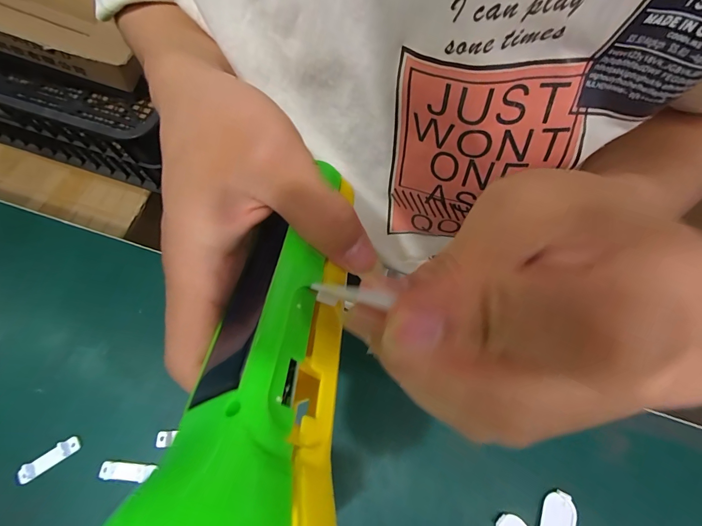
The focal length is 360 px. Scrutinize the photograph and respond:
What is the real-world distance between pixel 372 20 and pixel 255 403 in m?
0.163

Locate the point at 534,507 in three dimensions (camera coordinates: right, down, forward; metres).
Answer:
(0.114, 0.152, 0.221)

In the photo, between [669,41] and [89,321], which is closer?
[669,41]

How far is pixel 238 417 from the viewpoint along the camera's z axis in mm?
85

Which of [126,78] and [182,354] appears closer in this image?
[182,354]

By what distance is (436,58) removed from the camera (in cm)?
16.0

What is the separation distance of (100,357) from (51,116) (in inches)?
15.79

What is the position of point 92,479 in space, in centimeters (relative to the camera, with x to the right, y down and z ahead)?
(-16.5, 13.9, 22.9)

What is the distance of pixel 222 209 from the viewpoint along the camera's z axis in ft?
0.409

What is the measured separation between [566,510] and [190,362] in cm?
24.4

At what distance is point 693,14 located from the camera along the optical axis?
143 mm

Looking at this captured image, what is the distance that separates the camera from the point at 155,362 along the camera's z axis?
0.851ft

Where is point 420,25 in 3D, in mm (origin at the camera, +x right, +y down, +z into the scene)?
(30, -103, 153)

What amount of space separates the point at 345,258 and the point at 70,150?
25.69 inches

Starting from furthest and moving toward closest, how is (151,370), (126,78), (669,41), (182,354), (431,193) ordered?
1. (126,78)
2. (151,370)
3. (431,193)
4. (669,41)
5. (182,354)

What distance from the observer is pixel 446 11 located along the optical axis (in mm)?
144

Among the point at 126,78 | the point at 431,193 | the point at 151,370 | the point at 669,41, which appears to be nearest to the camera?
the point at 669,41

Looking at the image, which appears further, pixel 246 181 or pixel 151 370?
pixel 151 370

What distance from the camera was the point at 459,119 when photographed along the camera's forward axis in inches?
6.98

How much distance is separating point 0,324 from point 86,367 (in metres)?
0.081

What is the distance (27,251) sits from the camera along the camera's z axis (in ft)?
0.960

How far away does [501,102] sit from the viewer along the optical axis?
16.8 centimetres

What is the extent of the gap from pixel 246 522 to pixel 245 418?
0.81 inches
